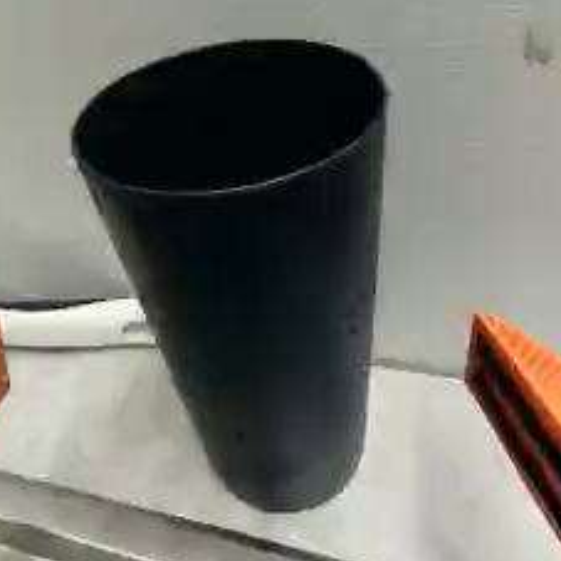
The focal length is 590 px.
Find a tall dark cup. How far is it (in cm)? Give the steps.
Position in the image: (233, 156)
Endpoints: (210, 462), (235, 42)
Size in pixels = √((235 − 210)² + (462 − 42)²) = 421 px
Actual size ≈ 15.9 cm
Depth = focal length × actual size ÷ size in pixels = 590 × 15.9 ÷ 421 = 22.3 cm
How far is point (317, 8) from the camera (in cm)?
19.8
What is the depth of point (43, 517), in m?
0.25
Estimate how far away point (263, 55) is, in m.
0.20
